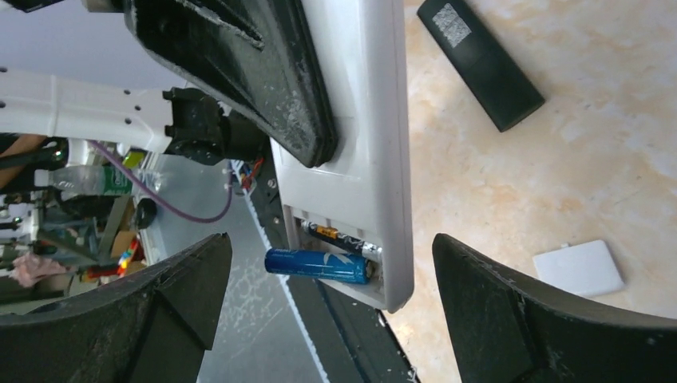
* **range to the surface at (421,110):** 348 mm
* **depth of the surface at (171,237):** 779 mm
* **the surface at (284,137) z distance from camera:** 104 mm
* **the surface at (400,276) camera range:** 114 mm
* **real distance the surface at (171,237) to the surface at (400,276):** 780 mm
* **the surface at (622,233) ↔ the surface at (561,71) distance:** 127 mm
* **the surface at (338,348) depth value:** 409 mm
* **depth reading for the surface at (622,233):** 235 mm
